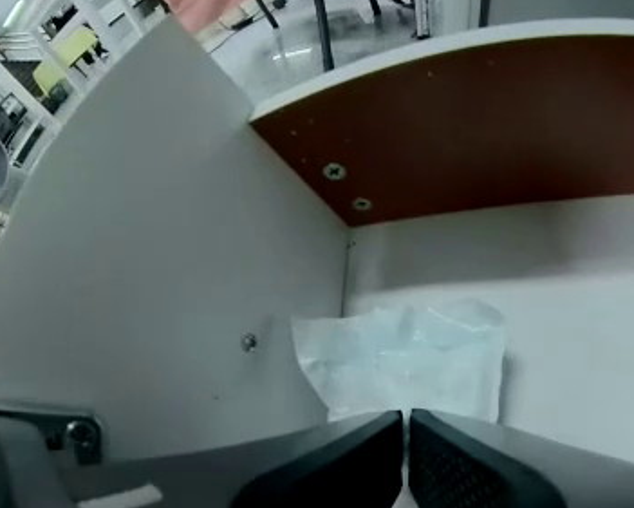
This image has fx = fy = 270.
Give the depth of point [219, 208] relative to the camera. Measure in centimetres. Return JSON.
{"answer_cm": 11.1}

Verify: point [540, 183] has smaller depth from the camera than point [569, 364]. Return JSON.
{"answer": false}

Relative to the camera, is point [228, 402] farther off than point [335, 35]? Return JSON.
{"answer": false}

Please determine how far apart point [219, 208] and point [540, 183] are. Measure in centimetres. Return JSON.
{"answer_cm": 14.9}

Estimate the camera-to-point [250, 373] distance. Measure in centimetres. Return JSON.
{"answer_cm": 11.0}

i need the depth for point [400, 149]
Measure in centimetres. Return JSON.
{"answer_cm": 11.5}

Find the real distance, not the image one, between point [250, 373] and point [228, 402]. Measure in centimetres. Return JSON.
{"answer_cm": 1.5}

